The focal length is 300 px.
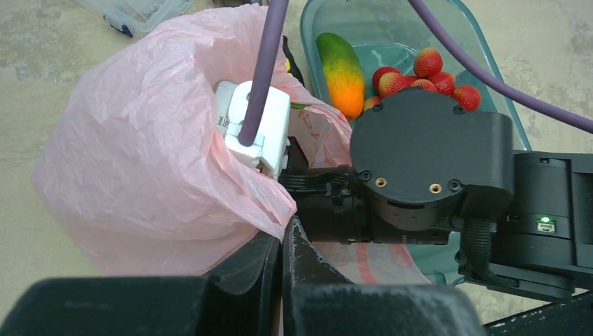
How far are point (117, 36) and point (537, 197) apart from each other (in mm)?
446

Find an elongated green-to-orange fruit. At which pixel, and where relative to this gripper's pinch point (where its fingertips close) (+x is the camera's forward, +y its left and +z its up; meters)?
[340, 66], offset (0.212, -0.056, 0.149)

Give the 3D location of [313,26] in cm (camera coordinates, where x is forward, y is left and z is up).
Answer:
(34.4, -1.4, 16.6)

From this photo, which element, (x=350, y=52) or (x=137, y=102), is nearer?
(x=137, y=102)

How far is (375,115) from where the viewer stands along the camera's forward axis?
15.0 cm

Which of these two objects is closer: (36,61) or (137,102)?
(137,102)

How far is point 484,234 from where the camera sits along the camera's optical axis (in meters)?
0.144

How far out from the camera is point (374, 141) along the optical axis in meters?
0.146

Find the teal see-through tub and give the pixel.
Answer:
[491,66]

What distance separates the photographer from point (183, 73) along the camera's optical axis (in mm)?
128

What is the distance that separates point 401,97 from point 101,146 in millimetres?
141

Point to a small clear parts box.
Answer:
[136, 10]

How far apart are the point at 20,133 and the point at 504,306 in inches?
24.11

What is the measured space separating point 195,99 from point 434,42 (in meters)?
0.463

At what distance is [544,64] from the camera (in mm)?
531

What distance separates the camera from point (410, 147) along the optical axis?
140mm

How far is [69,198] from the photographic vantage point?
0.136 meters

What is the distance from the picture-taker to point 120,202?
130 mm

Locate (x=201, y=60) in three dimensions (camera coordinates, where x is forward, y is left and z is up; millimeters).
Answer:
(138, 46, 51)

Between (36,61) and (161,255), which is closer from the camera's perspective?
(161,255)
